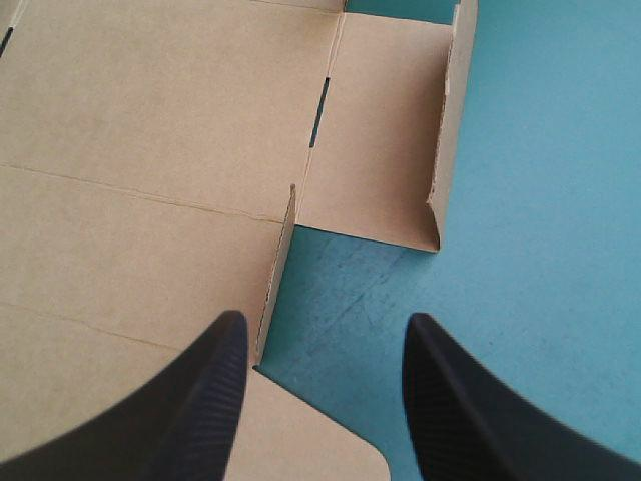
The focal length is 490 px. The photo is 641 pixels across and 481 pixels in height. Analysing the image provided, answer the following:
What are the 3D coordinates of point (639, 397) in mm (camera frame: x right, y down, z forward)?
(196, 110, 305)

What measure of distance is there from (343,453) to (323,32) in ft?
1.010

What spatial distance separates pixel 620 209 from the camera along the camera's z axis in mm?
339

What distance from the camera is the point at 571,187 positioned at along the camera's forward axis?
346 mm

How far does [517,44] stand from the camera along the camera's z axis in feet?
1.249

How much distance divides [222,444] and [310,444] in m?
0.234

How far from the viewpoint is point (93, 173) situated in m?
0.380

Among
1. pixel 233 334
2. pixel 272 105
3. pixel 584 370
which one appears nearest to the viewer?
pixel 233 334

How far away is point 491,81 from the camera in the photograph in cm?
37.4

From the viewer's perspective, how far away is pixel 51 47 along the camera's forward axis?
41.7 cm

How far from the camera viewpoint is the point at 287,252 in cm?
35.0

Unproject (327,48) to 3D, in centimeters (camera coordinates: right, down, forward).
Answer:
(0.6, -13.4, 39.4)

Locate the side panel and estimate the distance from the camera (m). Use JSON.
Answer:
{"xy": [386, 131], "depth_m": 0.369}

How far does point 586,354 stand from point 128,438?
31.9 centimetres

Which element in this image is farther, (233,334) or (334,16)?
(334,16)

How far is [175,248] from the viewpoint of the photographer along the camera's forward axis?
35.7 cm

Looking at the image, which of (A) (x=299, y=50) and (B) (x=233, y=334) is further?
(A) (x=299, y=50)

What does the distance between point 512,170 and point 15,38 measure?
1.371 ft
